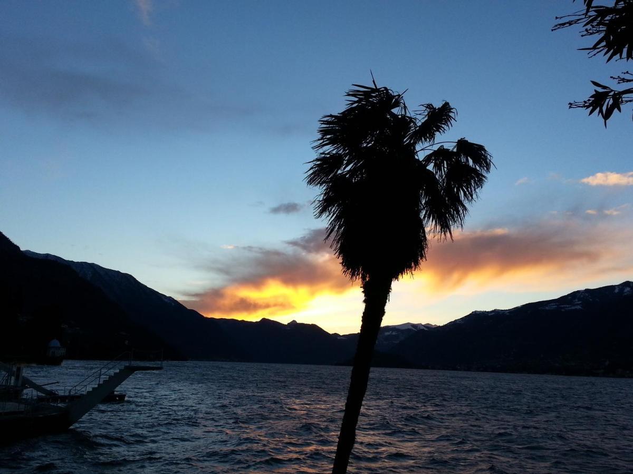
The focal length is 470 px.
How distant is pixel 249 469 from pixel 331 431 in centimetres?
1965

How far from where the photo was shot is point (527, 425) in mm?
59844

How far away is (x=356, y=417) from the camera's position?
28.3 ft

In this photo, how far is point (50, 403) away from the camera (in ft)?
154

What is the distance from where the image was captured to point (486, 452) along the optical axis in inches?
1547

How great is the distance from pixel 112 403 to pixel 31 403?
2874 centimetres

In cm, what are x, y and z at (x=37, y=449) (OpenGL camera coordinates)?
(-1929, -1473, -3281)

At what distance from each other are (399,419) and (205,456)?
109ft

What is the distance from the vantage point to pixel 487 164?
36.7ft

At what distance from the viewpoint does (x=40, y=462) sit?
97.1ft

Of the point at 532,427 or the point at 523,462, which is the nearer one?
the point at 523,462

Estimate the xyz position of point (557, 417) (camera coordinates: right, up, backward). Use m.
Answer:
(36.27, -27.15, -71.25)

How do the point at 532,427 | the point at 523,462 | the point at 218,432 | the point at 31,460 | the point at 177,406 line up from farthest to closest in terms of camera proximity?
the point at 177,406 > the point at 532,427 > the point at 218,432 > the point at 523,462 > the point at 31,460

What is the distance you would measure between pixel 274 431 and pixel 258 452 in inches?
450

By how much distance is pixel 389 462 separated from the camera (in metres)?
33.8

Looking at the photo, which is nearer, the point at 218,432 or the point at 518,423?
the point at 218,432

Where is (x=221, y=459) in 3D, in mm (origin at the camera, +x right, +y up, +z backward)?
(-6565, -15366, -32688)

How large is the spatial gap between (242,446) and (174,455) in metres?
6.03

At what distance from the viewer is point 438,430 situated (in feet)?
172

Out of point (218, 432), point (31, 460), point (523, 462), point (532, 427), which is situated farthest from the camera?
point (532, 427)

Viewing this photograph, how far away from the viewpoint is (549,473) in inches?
1277

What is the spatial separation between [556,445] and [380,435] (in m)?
16.4

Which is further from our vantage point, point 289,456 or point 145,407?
point 145,407
